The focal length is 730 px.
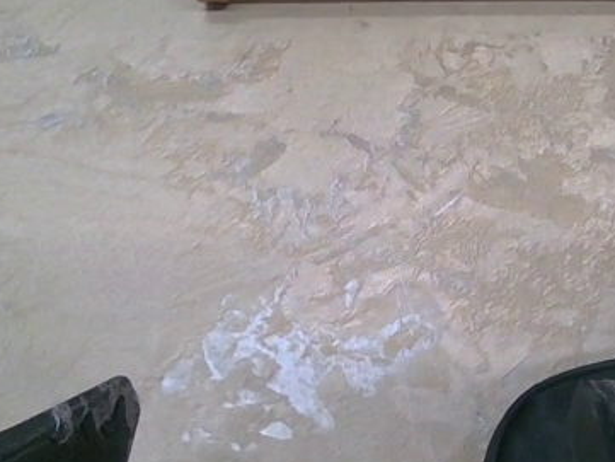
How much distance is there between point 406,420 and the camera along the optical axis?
19.5 centimetres

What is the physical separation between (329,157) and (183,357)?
0.080m

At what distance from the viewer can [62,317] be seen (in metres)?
0.223

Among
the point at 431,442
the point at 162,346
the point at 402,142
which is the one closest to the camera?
the point at 431,442

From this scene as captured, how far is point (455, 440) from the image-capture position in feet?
0.624

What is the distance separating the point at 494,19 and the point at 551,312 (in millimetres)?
122

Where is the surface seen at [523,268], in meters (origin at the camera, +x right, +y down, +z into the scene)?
(0.066, 0.011, 0.216)

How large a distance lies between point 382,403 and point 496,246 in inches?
2.40

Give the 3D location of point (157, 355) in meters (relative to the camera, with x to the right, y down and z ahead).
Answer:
(-0.042, 0.036, 0.213)

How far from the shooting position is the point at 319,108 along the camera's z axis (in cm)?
25.6

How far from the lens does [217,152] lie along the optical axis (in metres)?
0.251

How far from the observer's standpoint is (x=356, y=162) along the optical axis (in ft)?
0.797

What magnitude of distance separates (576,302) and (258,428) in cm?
9.8

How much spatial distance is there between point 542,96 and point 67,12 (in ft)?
0.587

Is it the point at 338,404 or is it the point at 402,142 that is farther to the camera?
the point at 402,142

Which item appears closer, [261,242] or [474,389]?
[474,389]

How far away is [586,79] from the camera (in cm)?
25.2

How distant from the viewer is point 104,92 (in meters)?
0.270

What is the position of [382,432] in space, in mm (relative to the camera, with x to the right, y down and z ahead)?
(20, 54, 194)

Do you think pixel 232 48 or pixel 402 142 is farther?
pixel 232 48

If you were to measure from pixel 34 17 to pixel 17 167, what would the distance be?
2.75 inches

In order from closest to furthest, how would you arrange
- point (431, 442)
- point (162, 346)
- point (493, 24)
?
1. point (431, 442)
2. point (162, 346)
3. point (493, 24)

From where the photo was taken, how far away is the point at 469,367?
0.659 feet
